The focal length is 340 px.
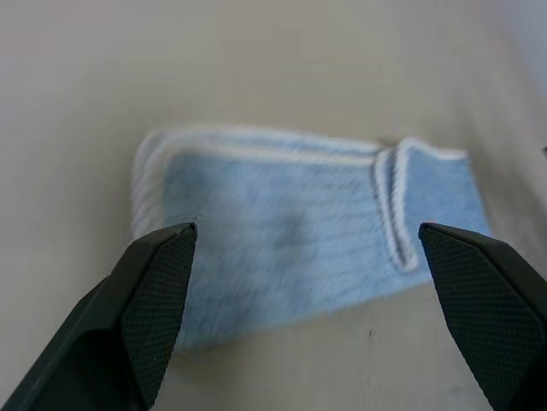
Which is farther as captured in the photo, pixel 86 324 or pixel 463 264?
pixel 463 264

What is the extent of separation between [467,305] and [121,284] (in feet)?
0.251

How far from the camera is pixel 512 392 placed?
64 millimetres

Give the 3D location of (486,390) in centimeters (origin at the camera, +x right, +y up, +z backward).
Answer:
(4.6, -3.9, -7.1)

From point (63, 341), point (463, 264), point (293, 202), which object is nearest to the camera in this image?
point (63, 341)

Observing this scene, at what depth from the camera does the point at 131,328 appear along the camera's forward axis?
0.061 m

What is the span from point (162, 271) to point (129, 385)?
0.023 meters

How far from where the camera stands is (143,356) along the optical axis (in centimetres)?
6.6

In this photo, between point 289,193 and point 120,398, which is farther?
point 289,193

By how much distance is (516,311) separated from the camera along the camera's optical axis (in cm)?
6.2

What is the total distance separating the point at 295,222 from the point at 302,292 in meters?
0.040

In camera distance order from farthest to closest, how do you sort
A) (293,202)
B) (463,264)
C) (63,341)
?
(293,202) → (463,264) → (63,341)

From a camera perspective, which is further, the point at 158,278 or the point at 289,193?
the point at 289,193

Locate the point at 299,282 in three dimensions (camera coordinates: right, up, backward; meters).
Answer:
(0.014, -0.041, -0.185)

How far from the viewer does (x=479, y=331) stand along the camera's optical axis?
0.074 metres

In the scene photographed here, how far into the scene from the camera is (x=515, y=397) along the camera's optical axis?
0.063 meters

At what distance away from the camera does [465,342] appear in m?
0.079

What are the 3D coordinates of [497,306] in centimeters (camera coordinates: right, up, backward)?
(4.6, -2.0, -6.7)

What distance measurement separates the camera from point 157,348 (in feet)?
0.238

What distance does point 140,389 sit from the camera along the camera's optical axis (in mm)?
64

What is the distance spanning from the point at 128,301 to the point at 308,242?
144mm
